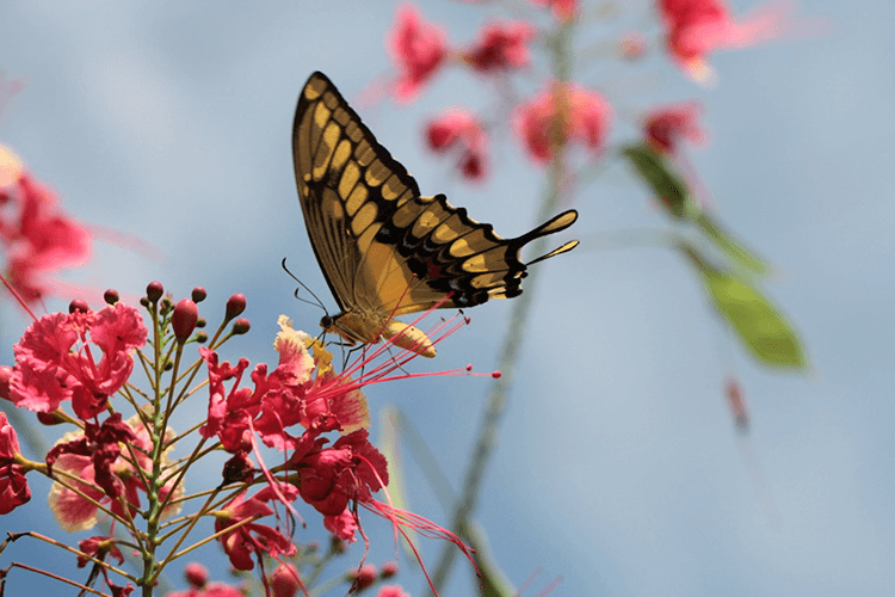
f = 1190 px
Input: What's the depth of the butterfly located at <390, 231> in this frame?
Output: Roughly 32.0 centimeters.
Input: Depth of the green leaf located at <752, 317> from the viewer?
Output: Depth: 43.5 centimeters.
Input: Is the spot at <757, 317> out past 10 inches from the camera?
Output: Yep
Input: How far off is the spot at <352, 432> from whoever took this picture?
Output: Its depth is about 25.2 centimeters.
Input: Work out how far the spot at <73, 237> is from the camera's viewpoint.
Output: I'd say 45.4 centimeters.
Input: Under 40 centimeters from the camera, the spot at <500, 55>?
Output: Nope
